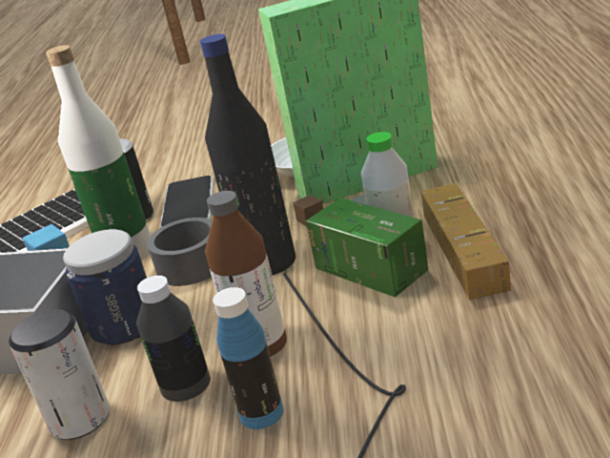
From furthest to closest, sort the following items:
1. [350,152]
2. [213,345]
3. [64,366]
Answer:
[350,152], [213,345], [64,366]

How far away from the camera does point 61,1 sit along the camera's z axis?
289.0cm

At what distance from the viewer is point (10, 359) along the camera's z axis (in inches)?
36.95

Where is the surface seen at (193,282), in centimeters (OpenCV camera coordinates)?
(-14.5, 7.0, 104.9)

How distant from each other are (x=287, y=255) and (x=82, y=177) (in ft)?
0.941

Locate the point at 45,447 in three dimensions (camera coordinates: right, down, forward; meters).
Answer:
(-0.265, 0.222, 0.828)

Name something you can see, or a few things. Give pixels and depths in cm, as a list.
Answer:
- box [466, 242]: 93.8 cm

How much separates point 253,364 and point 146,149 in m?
0.823

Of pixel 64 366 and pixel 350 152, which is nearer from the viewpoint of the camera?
pixel 64 366

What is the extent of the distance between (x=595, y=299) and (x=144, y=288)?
1.557 ft

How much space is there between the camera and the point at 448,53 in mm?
1637

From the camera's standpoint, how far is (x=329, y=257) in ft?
3.257

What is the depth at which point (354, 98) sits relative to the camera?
3.671 feet

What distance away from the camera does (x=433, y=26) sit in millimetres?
1816

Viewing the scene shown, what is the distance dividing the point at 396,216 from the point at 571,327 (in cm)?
23.8

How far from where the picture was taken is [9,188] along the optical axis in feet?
4.765

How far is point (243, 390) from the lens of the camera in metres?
0.769
